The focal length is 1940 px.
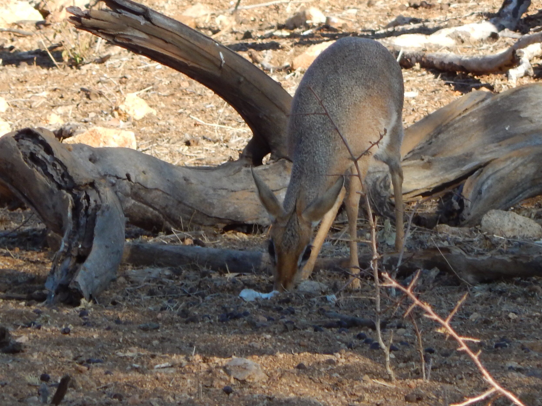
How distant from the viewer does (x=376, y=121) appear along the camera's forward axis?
12.4 m

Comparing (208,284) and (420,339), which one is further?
(208,284)

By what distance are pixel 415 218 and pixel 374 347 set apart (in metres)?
4.47

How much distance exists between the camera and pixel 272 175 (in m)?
13.6

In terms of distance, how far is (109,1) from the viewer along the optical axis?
1215cm

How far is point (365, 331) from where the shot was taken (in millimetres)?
9372

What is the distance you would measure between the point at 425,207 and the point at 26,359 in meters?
5.91

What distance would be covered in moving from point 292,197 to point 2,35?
12086 mm

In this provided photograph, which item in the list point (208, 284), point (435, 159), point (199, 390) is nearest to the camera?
point (199, 390)

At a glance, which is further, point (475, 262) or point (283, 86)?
point (283, 86)

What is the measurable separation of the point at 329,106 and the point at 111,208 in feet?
6.94

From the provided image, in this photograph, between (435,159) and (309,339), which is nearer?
(309,339)

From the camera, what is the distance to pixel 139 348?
28.5ft

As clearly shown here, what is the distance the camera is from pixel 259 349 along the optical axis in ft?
28.5

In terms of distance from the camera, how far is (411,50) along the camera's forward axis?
19.0 meters

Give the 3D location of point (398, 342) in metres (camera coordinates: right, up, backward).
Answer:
(0.58, -0.64, -8.85)

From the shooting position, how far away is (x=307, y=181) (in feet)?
38.8

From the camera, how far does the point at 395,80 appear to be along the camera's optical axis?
13.0 metres

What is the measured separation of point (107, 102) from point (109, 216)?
8.64 meters

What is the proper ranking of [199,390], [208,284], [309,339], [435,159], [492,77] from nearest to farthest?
[199,390], [309,339], [208,284], [435,159], [492,77]

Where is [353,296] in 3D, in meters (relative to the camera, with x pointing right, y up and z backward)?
(0.44, -0.50, -10.36)

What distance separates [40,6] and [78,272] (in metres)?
14.8

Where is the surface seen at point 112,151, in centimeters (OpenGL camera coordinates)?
(-102, 33, -1254)
